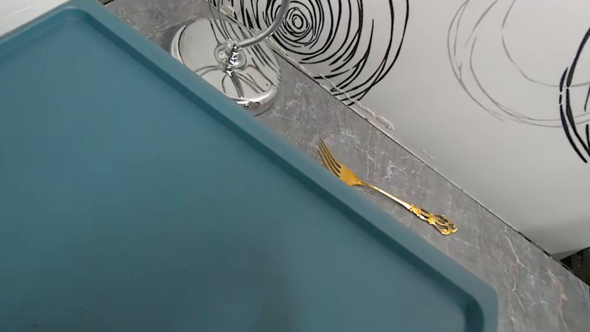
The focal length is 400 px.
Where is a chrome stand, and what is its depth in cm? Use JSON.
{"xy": [234, 62], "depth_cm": 49.1}
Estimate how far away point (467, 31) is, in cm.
49.5
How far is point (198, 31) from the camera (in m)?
0.513
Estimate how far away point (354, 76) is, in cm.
60.5
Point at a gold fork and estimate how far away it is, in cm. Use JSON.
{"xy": [439, 221], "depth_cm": 49.0}
